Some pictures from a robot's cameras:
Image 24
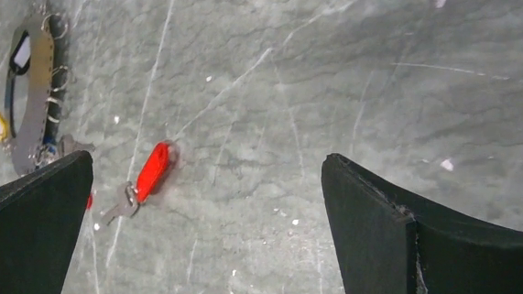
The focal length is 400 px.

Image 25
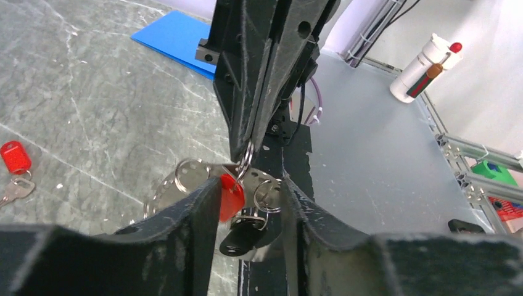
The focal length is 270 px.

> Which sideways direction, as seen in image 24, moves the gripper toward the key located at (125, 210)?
Left
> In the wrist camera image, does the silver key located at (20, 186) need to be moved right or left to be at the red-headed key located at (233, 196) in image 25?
Right
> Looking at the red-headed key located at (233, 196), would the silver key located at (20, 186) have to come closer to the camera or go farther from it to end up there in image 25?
Closer
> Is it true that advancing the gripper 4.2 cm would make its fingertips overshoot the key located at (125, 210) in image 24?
No
